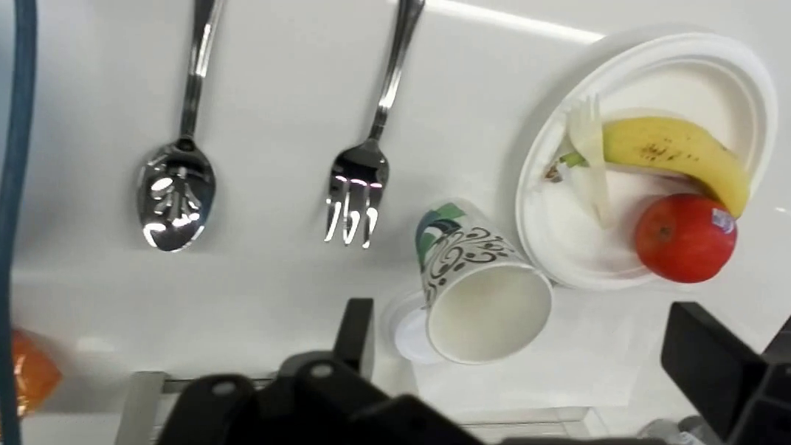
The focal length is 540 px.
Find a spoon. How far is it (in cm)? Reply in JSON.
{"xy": [178, 188], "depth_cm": 36.3}
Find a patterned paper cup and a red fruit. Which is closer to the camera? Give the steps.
Patterned paper cup: at (468, 255), depth ≈ 36.2 cm
Red fruit: at (685, 240), depth ≈ 44.9 cm
Comparison: 36.2 < 44.9
Answer: patterned paper cup
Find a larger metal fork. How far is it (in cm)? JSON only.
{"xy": [361, 167], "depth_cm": 39.5}
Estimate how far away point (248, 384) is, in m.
0.111
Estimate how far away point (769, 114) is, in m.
0.435
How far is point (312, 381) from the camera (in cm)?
11.2
